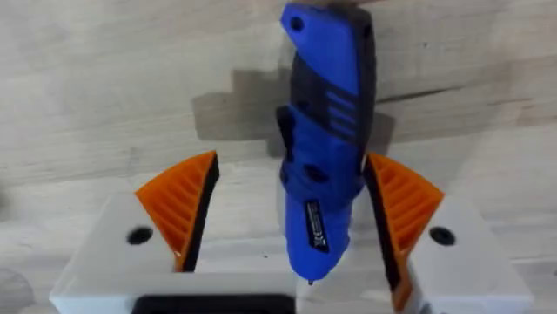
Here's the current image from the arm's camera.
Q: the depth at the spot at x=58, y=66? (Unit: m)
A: 0.205 m
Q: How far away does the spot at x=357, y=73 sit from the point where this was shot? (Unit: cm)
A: 15.1 cm
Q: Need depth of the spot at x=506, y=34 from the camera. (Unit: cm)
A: 17.2 cm
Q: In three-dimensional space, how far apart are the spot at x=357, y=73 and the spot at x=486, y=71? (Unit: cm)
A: 8.8 cm
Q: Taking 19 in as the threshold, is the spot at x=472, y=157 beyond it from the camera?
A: Nope
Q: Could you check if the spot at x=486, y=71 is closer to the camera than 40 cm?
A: Yep
